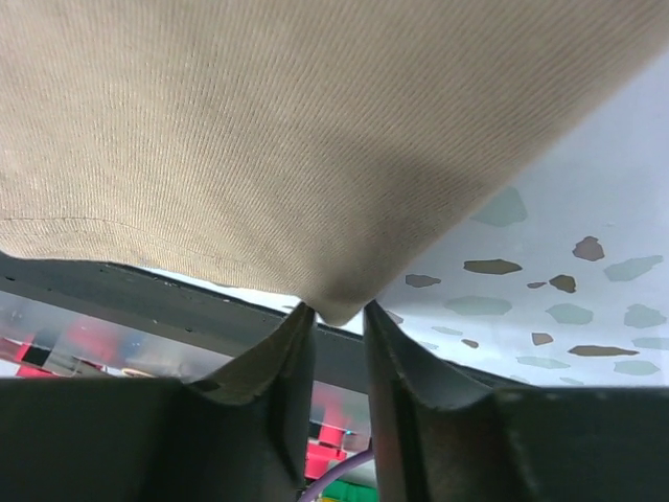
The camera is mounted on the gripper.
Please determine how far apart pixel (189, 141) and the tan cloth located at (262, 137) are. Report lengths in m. Around 0.017 m
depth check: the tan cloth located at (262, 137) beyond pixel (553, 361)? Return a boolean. False
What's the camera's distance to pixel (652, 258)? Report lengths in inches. Around 3.4 in
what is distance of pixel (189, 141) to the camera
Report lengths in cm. Around 7.9 cm
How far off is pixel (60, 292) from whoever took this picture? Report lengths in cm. Around 23.0 cm
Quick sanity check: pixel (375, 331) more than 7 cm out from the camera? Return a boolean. True
